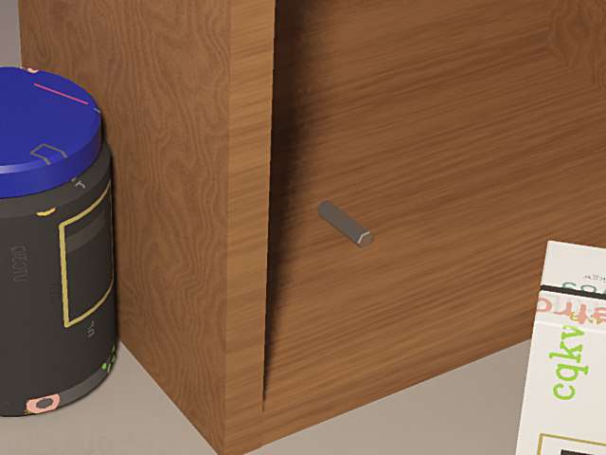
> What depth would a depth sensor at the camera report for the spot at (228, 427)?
712 mm
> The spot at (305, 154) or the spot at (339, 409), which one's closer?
the spot at (339, 409)
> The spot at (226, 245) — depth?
660 mm
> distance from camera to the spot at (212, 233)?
667 mm
